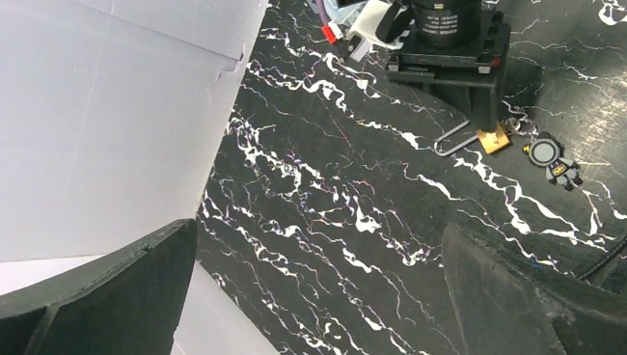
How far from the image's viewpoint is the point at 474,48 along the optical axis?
1.124ft

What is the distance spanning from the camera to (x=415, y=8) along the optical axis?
341 mm

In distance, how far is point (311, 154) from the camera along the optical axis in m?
0.62

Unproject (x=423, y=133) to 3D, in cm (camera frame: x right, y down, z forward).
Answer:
(13.4, -5.3, 50.3)

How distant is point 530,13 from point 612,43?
0.283ft

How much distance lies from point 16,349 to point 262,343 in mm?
648

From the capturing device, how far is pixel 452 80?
35.7 centimetres

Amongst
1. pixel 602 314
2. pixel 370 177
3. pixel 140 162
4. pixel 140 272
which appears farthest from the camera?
pixel 140 162

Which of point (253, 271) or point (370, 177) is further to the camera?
point (253, 271)

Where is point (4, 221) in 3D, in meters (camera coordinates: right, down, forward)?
(-0.450, 0.064, 0.611)

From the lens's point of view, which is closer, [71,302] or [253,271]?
[71,302]

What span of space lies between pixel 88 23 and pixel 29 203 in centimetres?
27.7

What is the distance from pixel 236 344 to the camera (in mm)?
671

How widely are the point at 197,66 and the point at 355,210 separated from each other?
1.213 ft

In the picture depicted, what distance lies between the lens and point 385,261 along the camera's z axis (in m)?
0.53

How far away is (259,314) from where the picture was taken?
0.68 meters

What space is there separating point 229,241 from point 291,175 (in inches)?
7.44

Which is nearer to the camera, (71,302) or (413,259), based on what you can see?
(71,302)

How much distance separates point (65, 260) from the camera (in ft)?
2.27

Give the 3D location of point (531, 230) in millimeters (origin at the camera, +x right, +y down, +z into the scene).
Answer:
(222, 54, 417)

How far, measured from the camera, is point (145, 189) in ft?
2.44

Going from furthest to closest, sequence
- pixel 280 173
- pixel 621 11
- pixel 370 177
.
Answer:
1. pixel 280 173
2. pixel 370 177
3. pixel 621 11

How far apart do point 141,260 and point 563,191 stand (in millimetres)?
412
